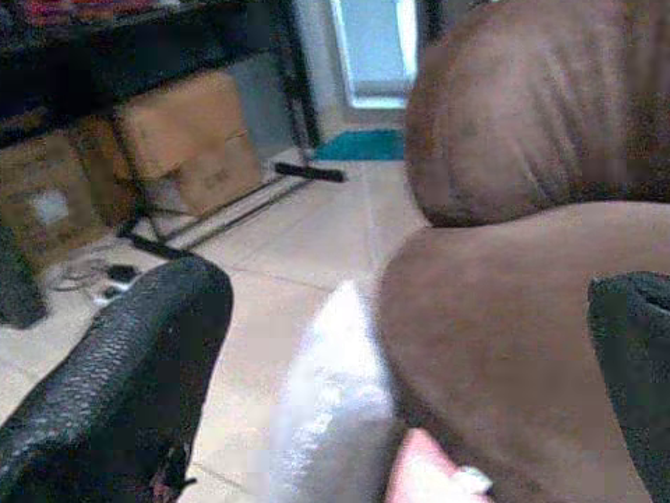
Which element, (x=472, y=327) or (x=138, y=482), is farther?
(x=472, y=327)

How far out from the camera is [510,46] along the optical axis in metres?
0.791

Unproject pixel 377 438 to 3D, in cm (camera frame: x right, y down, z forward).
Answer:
(4.8, 20.6, 63.2)

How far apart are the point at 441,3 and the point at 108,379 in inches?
49.82

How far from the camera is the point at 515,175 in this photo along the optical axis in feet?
2.673

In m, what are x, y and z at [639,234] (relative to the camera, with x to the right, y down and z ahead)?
(0.384, -0.022, 0.698)

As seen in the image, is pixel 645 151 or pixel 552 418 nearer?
pixel 552 418

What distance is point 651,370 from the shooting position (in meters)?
0.080

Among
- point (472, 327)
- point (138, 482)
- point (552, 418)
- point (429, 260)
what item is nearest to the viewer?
point (138, 482)

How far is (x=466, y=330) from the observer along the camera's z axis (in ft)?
1.985

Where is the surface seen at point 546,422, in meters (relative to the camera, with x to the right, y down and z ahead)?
(0.186, 0.150, 0.494)

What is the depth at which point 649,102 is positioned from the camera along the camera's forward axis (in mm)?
766

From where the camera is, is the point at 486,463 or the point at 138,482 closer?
the point at 138,482

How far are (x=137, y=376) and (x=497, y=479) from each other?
539 millimetres

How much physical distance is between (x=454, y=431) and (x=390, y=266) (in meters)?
0.290

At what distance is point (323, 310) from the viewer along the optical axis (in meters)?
0.783

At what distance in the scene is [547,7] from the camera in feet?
2.621

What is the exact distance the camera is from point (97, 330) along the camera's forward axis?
0.075 m

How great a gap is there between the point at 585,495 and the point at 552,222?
42.4 centimetres

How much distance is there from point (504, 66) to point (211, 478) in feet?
2.747

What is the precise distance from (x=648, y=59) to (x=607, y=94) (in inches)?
2.61

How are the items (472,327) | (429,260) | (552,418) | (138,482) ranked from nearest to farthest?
(138,482) → (552,418) → (472,327) → (429,260)

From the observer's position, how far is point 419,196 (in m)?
0.854
